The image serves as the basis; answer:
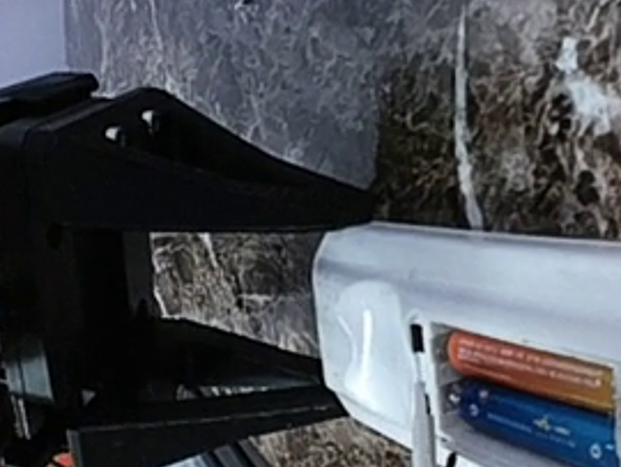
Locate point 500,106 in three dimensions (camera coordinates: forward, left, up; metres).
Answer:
(0.144, -0.036, 0.024)

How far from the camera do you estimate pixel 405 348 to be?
151 mm

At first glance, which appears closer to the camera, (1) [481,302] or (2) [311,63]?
(1) [481,302]

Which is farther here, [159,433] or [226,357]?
[226,357]

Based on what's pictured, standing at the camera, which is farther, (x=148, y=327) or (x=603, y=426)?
(x=148, y=327)

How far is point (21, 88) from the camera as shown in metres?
0.195

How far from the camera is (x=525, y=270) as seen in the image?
0.394 ft

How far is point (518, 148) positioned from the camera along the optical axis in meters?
0.141

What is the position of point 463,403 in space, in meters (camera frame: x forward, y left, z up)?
(0.140, -0.027, -0.031)

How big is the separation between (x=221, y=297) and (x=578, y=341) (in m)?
0.231

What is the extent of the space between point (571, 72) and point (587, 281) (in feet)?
0.127

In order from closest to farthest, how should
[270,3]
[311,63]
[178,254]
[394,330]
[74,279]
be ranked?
[394,330]
[74,279]
[311,63]
[270,3]
[178,254]

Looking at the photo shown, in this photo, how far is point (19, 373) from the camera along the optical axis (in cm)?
18.5

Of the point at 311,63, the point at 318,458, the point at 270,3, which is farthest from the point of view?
the point at 318,458

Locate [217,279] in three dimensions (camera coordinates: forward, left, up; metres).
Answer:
(0.331, 0.039, -0.020)

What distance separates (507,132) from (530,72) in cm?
1.3

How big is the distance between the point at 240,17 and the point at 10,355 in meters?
0.140

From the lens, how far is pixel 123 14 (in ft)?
1.443

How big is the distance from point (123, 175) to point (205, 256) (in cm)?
17.2

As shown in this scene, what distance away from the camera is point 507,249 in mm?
126

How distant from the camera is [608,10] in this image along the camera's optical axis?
114 millimetres

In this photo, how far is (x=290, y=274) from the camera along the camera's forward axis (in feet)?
0.829
